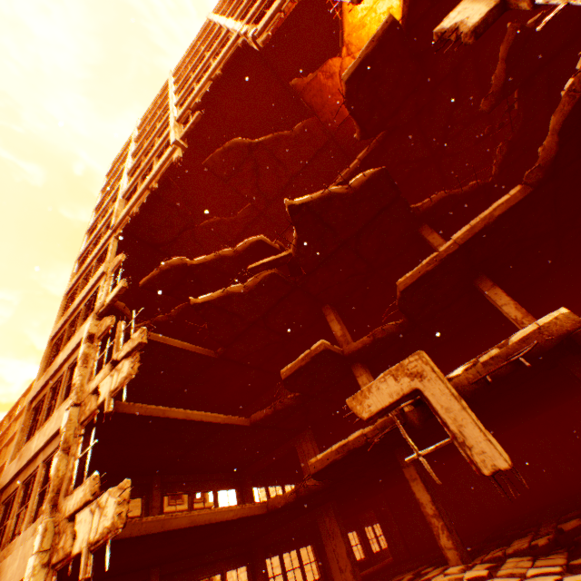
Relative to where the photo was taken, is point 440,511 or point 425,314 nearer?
point 440,511

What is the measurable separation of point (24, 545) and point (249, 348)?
853cm

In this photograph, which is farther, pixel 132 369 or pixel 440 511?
pixel 440 511

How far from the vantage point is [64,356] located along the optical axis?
1040 cm

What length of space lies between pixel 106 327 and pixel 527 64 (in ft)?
46.8

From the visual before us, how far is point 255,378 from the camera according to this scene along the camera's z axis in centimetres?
1540

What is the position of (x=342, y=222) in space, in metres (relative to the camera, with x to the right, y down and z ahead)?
(1.80, -2.33, 10.00)

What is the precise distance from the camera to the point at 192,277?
513 inches

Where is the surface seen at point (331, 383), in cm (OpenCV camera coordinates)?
(165, 372, 1160)

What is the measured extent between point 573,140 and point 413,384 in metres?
6.58

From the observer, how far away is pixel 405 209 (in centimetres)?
1045

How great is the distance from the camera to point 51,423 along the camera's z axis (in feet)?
27.3

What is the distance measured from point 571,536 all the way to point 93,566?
9512 mm

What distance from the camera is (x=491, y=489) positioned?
41.9 ft

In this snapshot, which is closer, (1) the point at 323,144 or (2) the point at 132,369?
(2) the point at 132,369

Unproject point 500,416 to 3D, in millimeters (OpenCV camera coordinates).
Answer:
(7432, 4446, 10273)

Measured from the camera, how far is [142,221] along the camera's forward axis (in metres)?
14.1

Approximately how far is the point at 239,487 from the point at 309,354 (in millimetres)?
10322

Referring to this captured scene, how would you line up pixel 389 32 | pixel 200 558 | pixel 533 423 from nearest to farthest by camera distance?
pixel 389 32
pixel 200 558
pixel 533 423

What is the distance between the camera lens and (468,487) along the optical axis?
13281 mm

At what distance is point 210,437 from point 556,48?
16.7m

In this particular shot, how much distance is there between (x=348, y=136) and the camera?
46.3 feet

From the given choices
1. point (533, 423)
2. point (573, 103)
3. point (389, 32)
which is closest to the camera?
point (573, 103)
